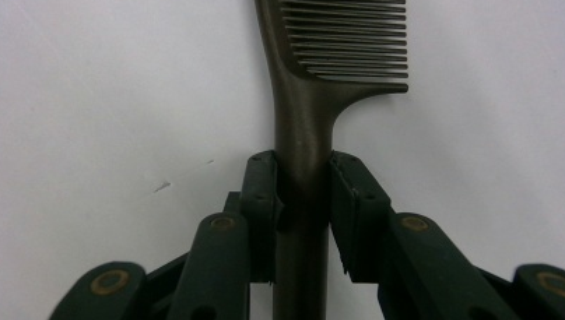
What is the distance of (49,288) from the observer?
0.110 m

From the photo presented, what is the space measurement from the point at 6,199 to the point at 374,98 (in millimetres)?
134

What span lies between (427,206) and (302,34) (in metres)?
0.082

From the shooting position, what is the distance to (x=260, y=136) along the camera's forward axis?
109 millimetres

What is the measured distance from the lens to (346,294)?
0.401ft

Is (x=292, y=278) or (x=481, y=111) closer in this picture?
(x=292, y=278)

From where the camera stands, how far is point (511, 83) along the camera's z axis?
0.115m

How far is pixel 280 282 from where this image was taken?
0.296 ft

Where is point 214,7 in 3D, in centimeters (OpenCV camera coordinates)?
(-2.3, -5.1, 10.0)

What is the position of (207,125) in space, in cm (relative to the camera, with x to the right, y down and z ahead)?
(-2.6, -1.2, 10.6)

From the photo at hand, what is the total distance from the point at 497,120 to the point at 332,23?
0.261ft

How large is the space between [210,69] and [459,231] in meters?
0.114

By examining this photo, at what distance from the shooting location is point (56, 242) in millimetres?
107

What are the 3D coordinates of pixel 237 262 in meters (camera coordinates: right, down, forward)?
(-0.008, 0.019, 0.056)

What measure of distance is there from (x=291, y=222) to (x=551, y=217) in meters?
0.114

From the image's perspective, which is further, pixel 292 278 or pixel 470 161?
pixel 470 161

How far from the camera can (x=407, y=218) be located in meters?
0.071

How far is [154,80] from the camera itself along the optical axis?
0.333 feet

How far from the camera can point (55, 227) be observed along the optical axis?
0.106m

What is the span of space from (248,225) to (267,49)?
0.155ft
